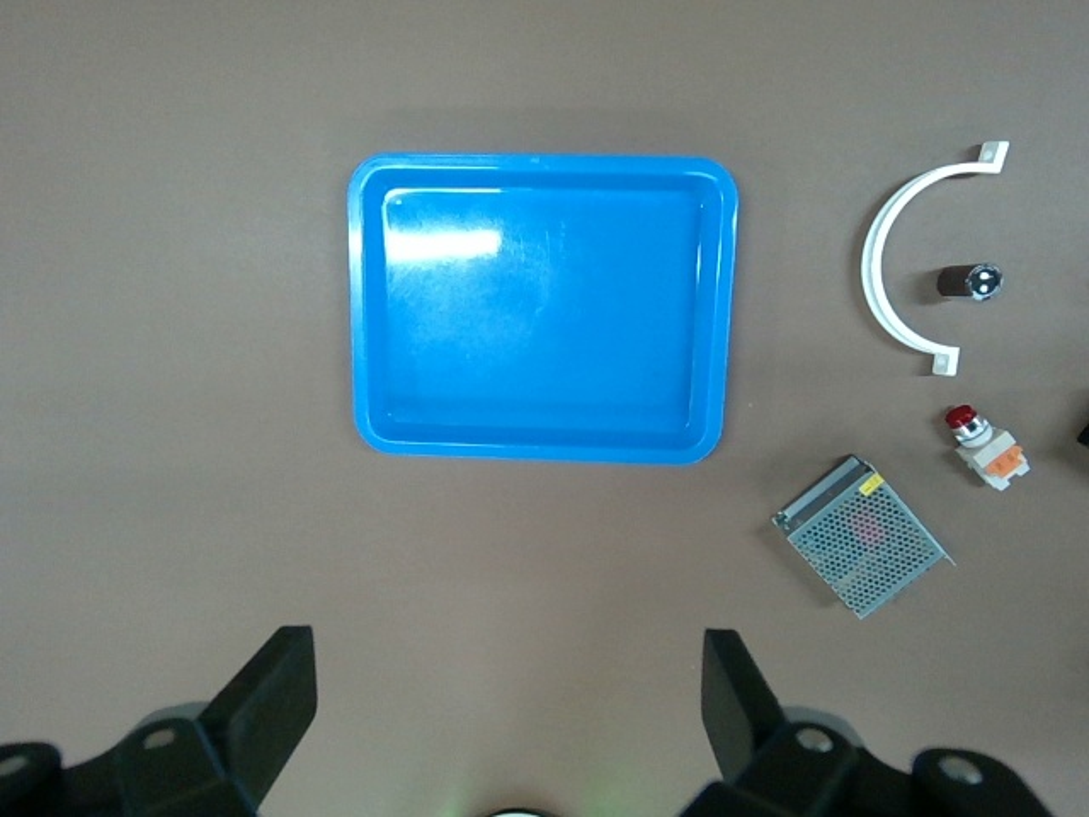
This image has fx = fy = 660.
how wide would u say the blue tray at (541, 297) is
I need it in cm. About 33 centimetres.
